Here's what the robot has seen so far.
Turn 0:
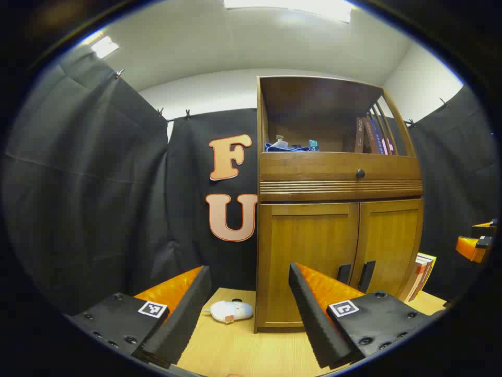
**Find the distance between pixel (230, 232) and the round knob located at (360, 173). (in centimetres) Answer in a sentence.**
It's about 78.6 centimetres.

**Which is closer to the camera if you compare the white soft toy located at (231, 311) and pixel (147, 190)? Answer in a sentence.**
It looks like the white soft toy located at (231, 311) is nearer.

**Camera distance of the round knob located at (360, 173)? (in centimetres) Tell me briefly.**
Roughly 39.4 centimetres.

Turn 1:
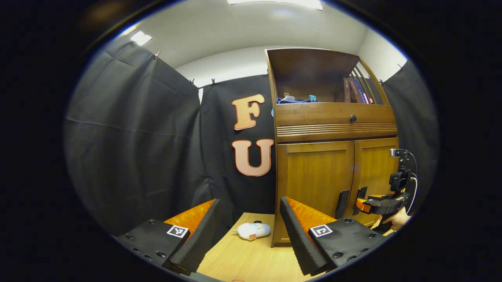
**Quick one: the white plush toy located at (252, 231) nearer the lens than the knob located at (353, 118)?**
No.

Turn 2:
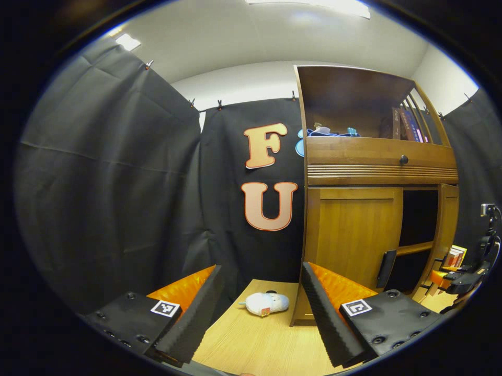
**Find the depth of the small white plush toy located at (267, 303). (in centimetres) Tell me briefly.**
Close to 52.5 centimetres.

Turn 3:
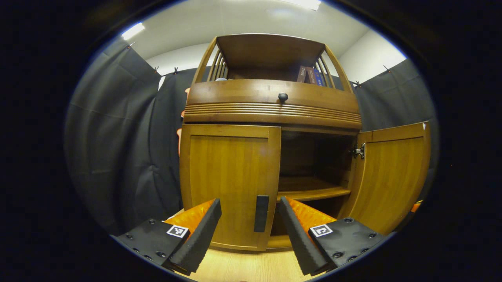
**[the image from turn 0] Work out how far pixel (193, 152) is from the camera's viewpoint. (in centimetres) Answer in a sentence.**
It's about 109.5 centimetres away.

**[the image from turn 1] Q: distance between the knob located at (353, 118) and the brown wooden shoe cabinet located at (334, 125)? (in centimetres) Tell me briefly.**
Around 8.9 centimetres, point to point.

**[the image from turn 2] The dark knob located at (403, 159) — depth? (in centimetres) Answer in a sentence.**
The dark knob located at (403, 159) sits about 31.6 centimetres away.

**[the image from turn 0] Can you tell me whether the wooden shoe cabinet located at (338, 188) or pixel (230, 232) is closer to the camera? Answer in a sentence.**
It looks like the wooden shoe cabinet located at (338, 188) is nearer.

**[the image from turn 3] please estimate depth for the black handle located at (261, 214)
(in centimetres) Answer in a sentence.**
The depth is 30.0 centimetres.

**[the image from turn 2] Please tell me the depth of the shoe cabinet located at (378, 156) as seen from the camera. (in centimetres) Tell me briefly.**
35.7 centimetres.

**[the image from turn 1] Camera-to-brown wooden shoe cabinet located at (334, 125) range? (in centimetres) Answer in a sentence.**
The brown wooden shoe cabinet located at (334, 125) sits about 36.3 centimetres away.

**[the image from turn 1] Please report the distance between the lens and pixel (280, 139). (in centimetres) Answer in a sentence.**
Its depth is about 41.6 centimetres.

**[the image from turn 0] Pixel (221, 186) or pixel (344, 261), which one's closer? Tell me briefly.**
pixel (344, 261)

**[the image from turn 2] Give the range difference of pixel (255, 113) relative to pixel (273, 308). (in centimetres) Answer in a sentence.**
It's 58.5 centimetres farther away.

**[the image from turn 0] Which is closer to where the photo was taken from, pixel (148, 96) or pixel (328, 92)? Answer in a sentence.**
That's pixel (328, 92).

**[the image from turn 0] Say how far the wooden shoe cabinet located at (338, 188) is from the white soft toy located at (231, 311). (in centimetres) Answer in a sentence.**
I'd say 67.6 centimetres.

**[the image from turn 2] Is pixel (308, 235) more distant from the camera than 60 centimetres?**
No.

